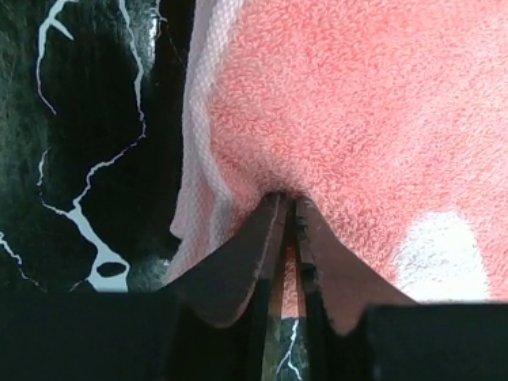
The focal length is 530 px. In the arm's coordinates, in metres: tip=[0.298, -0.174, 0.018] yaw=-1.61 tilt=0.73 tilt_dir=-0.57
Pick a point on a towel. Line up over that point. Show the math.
Towel: at (489, 91)
Where the gripper would land: (273, 202)
Error right in the image ≈ 0.062 m
Error up in the image ≈ 0.033 m
Image right, in the arm's axes = (cos(yaw), sin(yaw)) = (cos(-1.61), sin(-1.61)) = (-0.039, -0.999)
Image up, in the arm's axes = (-sin(yaw), cos(yaw)) = (0.999, -0.039)
Move = error right × image right + error up × image up = 0.062 × (-0.039, -0.999) + 0.033 × (0.999, -0.039) = (0.031, -0.063) m
Target = tip + move = (0.298, -0.174) + (0.031, -0.063) = (0.329, -0.237) m
Length of the move = √(0.031² + (-0.063)²) = 0.070 m
Lined up to begin with (within 0.02 m)? 0.070 ≥ 0.02, so no
